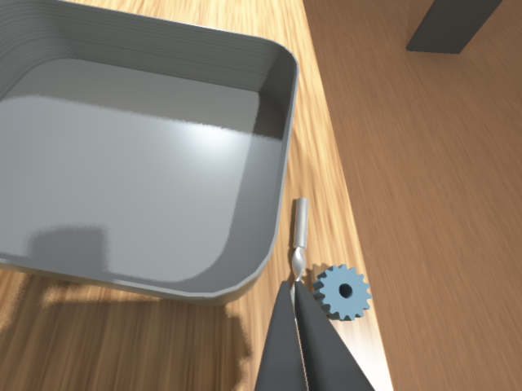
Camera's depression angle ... 62°
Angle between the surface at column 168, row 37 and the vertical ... 0°
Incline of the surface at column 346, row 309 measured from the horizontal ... 0°
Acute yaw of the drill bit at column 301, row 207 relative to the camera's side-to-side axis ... 82°
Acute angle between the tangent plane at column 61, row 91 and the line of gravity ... 90°
